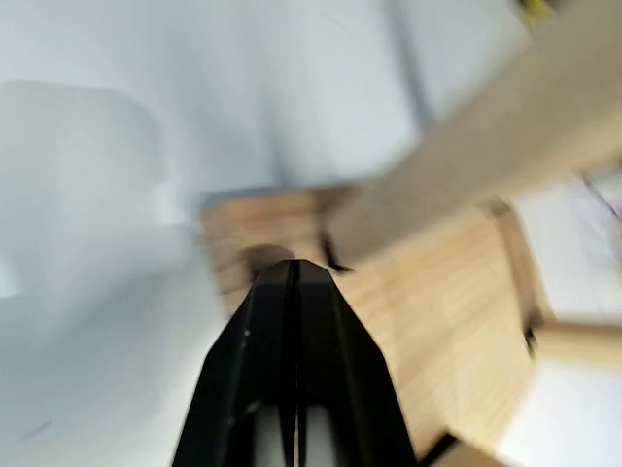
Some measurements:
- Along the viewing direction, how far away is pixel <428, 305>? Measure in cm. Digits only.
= 16.4
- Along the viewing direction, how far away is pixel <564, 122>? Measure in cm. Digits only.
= 6.2
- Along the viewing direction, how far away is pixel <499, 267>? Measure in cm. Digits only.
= 22.3
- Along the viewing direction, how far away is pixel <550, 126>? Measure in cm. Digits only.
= 6.4
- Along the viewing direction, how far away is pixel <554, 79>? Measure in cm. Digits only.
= 6.1
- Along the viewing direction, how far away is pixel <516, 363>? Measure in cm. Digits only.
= 21.0
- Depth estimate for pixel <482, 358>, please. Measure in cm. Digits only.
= 18.6
